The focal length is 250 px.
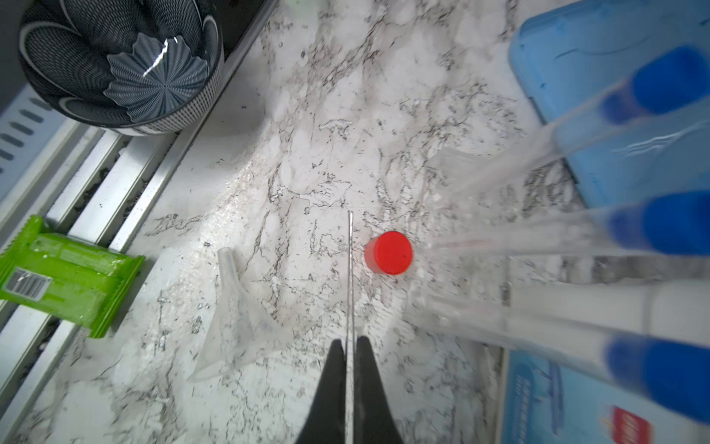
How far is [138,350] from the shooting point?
6.92 inches

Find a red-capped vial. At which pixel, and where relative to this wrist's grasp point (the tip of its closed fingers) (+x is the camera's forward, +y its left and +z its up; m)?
(388, 252), offset (0.083, -0.032, 0.024)

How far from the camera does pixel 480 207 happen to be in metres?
0.236

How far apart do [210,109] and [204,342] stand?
177 millimetres

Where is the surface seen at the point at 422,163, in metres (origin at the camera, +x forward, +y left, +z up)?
(0.236, -0.073, 0.044)

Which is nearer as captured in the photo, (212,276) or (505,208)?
(212,276)

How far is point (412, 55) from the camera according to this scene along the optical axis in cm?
25.7

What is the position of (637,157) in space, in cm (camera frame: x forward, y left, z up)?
(26.8, -31.6, 5.6)

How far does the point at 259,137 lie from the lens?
21.7 centimetres

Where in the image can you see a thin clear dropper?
(350, 269)

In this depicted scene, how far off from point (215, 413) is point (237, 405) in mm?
15

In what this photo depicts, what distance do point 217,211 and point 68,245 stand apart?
0.305 feet

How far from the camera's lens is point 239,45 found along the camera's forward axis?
230mm

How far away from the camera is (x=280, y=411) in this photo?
0.596 ft

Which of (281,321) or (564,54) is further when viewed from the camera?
(564,54)

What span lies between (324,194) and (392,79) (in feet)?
0.431

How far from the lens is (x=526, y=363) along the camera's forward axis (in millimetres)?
181

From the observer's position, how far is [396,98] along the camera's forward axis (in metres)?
0.245

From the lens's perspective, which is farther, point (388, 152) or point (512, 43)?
point (512, 43)
